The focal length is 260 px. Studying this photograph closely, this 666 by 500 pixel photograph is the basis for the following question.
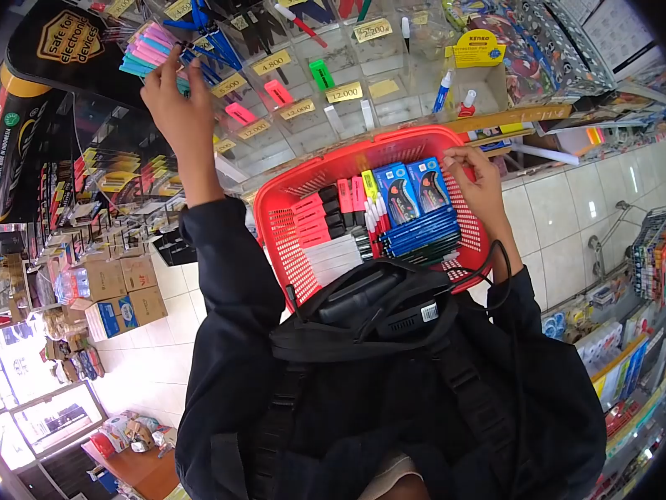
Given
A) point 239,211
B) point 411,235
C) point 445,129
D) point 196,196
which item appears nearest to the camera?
point 196,196

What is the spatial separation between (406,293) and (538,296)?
1.406 meters

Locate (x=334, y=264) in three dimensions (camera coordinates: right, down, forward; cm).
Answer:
(0.2, 3.2, 57.3)

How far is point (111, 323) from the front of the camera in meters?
1.173

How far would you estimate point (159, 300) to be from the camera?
1663 mm

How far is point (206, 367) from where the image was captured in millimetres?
265

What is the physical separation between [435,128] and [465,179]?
118 mm

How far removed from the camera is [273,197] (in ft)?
1.584

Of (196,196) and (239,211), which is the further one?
(239,211)

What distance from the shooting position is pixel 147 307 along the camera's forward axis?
153.9 cm

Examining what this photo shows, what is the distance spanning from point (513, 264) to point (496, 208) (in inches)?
3.56

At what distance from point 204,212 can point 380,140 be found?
29.3cm

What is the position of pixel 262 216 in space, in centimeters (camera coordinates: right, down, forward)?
(-12.7, -6.1, 45.2)

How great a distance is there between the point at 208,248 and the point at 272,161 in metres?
0.258

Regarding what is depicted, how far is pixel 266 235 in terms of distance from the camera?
18.01 inches

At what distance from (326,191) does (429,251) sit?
25.1 centimetres

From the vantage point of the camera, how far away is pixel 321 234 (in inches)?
21.43

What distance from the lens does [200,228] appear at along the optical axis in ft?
0.946

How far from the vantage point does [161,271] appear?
1.683 meters

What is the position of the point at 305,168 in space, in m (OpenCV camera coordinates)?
(-0.045, -0.139, 0.422)

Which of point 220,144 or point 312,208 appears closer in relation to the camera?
point 220,144

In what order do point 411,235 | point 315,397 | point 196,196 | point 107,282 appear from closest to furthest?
point 315,397 < point 196,196 < point 411,235 < point 107,282
